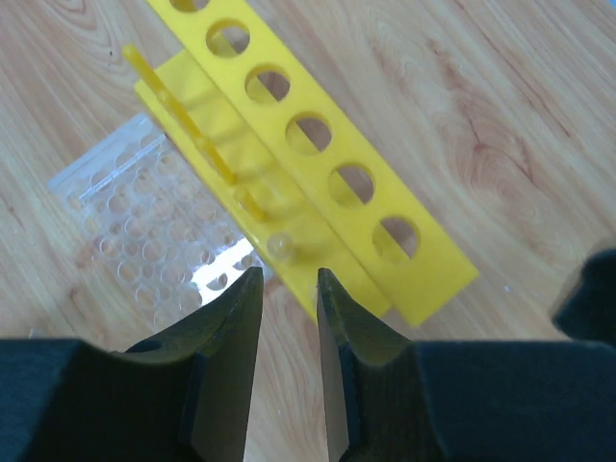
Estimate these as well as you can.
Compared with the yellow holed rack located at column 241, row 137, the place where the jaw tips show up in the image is lower.
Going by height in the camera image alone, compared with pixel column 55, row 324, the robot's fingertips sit higher.
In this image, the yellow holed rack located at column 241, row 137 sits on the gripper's left.
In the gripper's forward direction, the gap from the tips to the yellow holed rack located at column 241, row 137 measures 13.1 centimetres.
